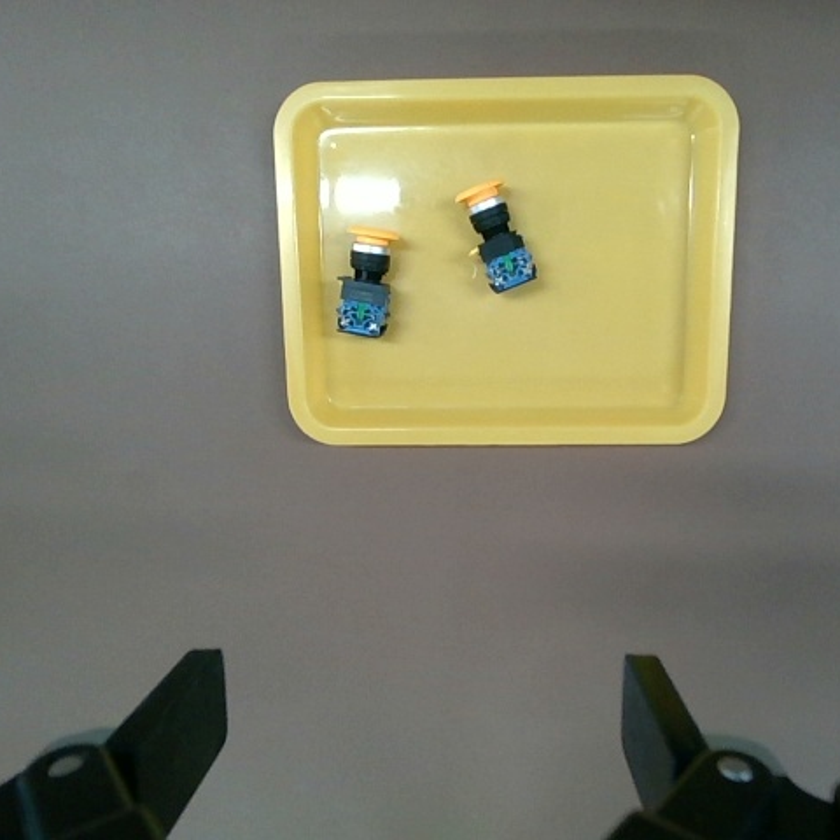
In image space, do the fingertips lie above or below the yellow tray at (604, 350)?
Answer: below
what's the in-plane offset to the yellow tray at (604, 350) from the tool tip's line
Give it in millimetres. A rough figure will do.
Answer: 117 right; 73 up
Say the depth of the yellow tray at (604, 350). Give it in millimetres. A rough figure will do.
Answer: 536
